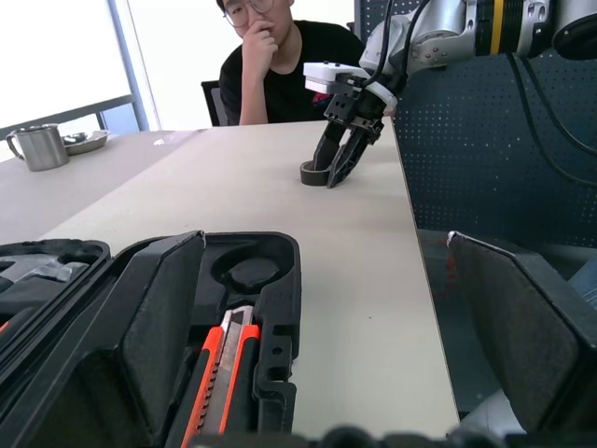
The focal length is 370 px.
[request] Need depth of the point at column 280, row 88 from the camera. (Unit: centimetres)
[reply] About 92.0 cm from the camera.
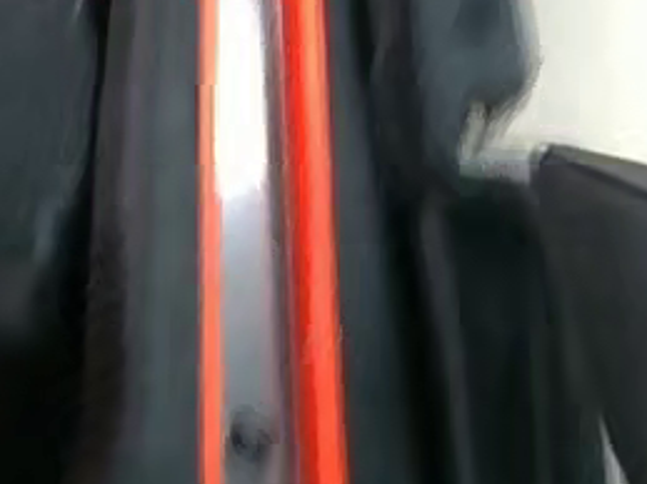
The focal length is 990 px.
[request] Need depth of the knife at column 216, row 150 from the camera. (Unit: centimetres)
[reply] About 11.0 cm from the camera.
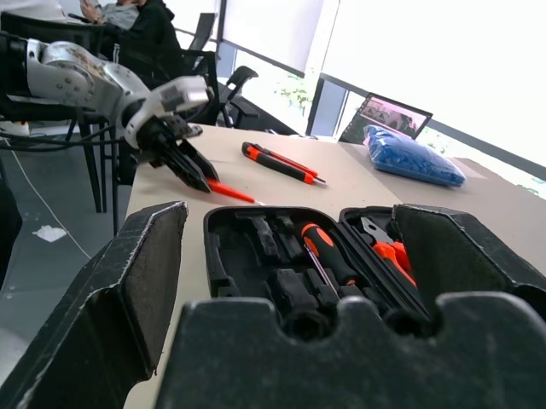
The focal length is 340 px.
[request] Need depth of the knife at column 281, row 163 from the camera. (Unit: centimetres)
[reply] About 51.4 cm from the camera.
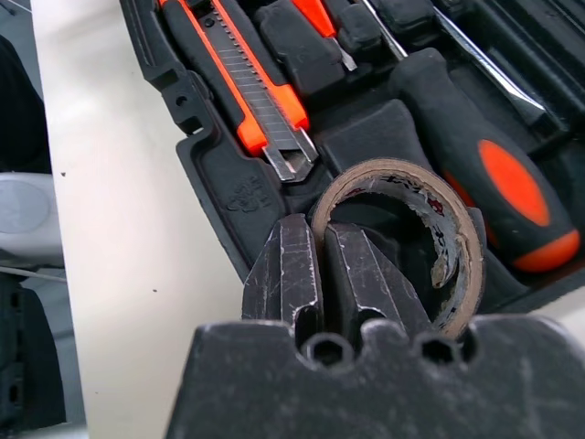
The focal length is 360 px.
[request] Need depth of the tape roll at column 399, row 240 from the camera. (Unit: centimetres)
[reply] About 11.6 cm from the camera.
